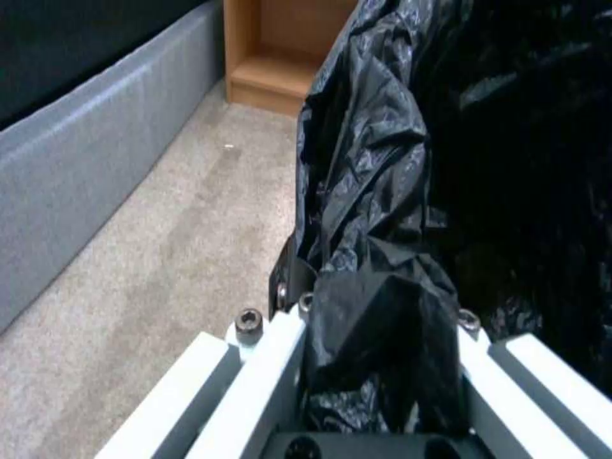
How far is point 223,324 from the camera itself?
1.633 feet

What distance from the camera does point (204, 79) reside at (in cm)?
91.3

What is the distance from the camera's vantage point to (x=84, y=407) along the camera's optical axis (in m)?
0.401

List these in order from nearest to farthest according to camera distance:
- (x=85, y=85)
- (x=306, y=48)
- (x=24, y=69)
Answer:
(x=24, y=69)
(x=85, y=85)
(x=306, y=48)

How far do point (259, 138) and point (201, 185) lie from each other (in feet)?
0.718

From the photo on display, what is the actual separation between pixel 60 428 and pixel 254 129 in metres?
0.653

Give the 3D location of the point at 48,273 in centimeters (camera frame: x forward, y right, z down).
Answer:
(49.0, -40.6, 5.3)

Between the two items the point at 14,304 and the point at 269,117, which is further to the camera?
the point at 269,117

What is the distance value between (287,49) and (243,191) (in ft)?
1.943

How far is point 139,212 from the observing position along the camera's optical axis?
625 millimetres

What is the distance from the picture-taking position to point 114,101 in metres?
0.566

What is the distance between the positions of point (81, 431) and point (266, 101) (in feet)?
2.481

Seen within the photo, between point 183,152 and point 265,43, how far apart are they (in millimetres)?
533

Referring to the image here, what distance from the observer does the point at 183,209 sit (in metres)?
0.648

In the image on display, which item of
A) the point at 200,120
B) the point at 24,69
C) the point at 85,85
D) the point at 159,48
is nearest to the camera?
the point at 24,69

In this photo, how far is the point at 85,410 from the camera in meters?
0.399

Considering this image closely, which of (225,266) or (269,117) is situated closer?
(225,266)

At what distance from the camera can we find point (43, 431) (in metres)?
0.380

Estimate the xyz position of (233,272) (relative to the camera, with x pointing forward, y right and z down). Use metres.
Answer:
(0.565, -0.128, 0.059)

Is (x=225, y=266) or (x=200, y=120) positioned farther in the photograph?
(x=200, y=120)

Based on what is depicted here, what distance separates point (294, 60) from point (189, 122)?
0.407m

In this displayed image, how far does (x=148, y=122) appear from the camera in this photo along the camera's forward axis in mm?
670

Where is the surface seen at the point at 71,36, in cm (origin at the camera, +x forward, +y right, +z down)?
(49.7, -37.5, -23.3)
